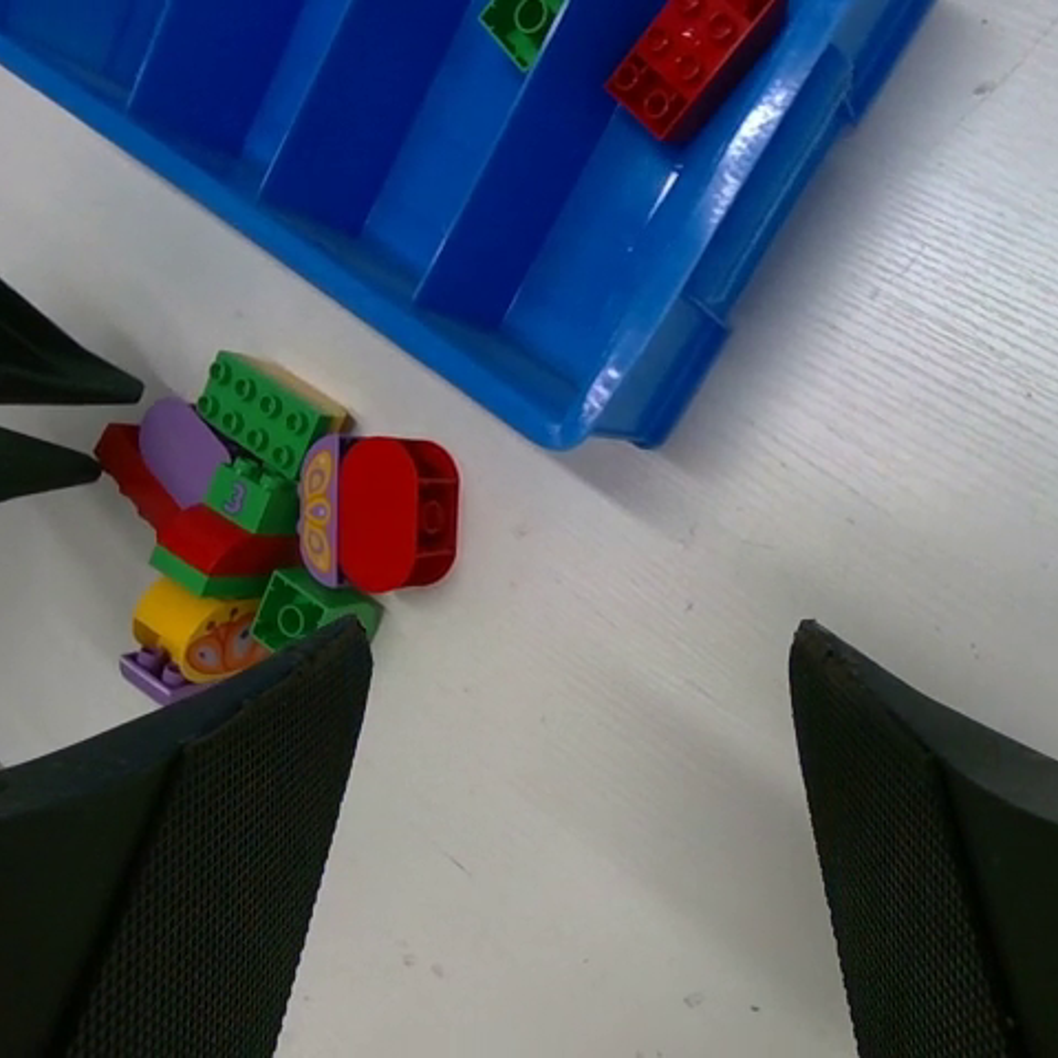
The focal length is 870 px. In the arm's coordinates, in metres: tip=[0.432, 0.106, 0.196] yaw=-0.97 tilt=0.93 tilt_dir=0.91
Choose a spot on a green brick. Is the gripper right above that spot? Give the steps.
Green brick: at (247, 494)
Spot straight below the gripper: (782, 580)
Offset right in the image ≈ -0.214 m
Offset up in the image ≈ 0.031 m
Image right, in the arm's axes = (cos(yaw), sin(yaw)) = (cos(-0.97), sin(-0.97)) = (0.565, -0.825)
Image up, in the arm's axes = (-sin(yaw), cos(yaw)) = (0.825, 0.565)
Move = offset right · image right + offset up · image up = -0.214 · (0.565, -0.825) + 0.031 · (0.825, 0.565) = (-0.095, 0.194) m
Target = tip + move = (0.432, 0.106) + (-0.095, 0.194) = (0.337, 0.300) m
Length of the move = √((-0.095)² + 0.194²) = 0.216 m
Lined up (within 0.02 m)? 0.216 ≥ 0.02, so no
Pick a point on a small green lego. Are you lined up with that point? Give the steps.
Small green lego: at (175, 567)
Spot straight below the gripper: (782, 580)
Offset right in the image ≈ -0.235 m
Offset up in the image ≈ 0.001 m
Image right, in the arm's axes = (cos(yaw), sin(yaw)) = (cos(-0.97), sin(-0.97)) = (0.565, -0.825)
Image up, in the arm's axes = (-sin(yaw), cos(yaw)) = (0.825, 0.565)
Move = offset right · image right + offset up · image up = -0.235 · (0.565, -0.825) + 0.001 · (0.825, 0.565) = (-0.132, 0.194) m
Target = tip + move = (0.432, 0.106) + (-0.132, 0.194) = (0.300, 0.300) m
Length of the move = √((-0.132)² + 0.194²) = 0.235 m
Lined up (within 0.02 m)? 0.235 ≥ 0.02, so no
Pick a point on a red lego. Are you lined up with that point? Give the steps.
Red lego: at (704, 45)
Spot straight below the gripper: (782, 580)
Offset right in the image ≈ -0.022 m
Offset up in the image ≈ 0.185 m
Image right, in the arm's axes = (cos(yaw), sin(yaw)) = (cos(-0.97), sin(-0.97)) = (0.565, -0.825)
Image up, in the arm's axes = (-sin(yaw), cos(yaw)) = (0.825, 0.565)
Move = offset right · image right + offset up · image up = -0.022 · (0.565, -0.825) + 0.185 · (0.825, 0.565) = (0.140, 0.123) m
Target = tip + move = (0.432, 0.106) + (0.140, 0.123) = (0.572, 0.229) m
Length of the move = √(0.140² + 0.123²) = 0.186 m
Lined up (within 0.02 m)? 0.186 ≥ 0.02, so no
